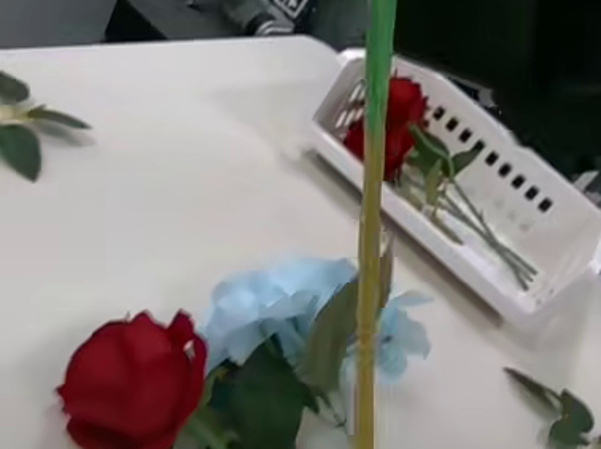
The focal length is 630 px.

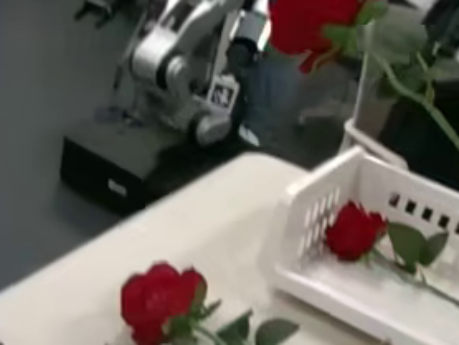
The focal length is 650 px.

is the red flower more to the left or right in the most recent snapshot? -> right
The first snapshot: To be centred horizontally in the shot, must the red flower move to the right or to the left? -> left
